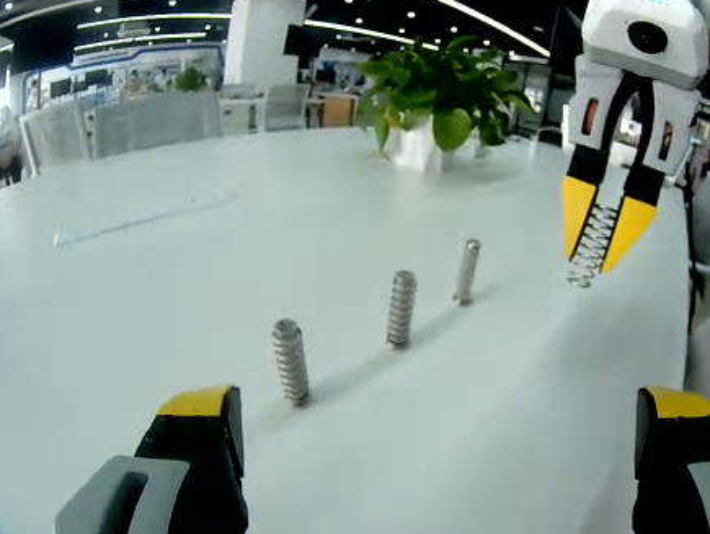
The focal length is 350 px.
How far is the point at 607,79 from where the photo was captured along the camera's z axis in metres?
0.14

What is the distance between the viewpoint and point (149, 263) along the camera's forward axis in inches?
12.68

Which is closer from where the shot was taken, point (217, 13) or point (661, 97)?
point (661, 97)

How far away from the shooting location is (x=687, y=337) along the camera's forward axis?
220 mm

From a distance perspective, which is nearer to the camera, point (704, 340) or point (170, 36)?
point (704, 340)

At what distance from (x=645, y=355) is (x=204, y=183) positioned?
0.66m

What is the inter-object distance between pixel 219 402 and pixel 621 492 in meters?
0.20

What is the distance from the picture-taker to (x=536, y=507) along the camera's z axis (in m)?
0.12

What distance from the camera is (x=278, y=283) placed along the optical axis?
30.7cm

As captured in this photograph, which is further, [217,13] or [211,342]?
[217,13]

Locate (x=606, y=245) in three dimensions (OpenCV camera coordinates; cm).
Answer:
(13.9, -1.0, 15.6)

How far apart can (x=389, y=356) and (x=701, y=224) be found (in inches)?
60.49

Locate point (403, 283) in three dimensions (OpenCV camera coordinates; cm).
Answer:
(3.0, 1.0, 21.4)

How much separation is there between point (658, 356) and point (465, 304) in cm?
18.6

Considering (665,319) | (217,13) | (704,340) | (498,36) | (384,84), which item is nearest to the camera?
(704,340)

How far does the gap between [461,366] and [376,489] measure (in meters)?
0.11

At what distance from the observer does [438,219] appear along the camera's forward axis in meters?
0.46

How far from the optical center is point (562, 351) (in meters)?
0.23

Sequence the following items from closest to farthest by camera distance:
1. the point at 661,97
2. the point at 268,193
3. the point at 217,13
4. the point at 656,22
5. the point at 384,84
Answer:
the point at 656,22 < the point at 661,97 < the point at 268,193 < the point at 384,84 < the point at 217,13

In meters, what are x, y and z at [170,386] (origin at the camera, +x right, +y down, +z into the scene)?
(-0.125, 0.078, 0.195)

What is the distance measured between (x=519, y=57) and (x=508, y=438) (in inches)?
268.91

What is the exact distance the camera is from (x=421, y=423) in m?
0.18

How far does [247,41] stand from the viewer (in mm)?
3849
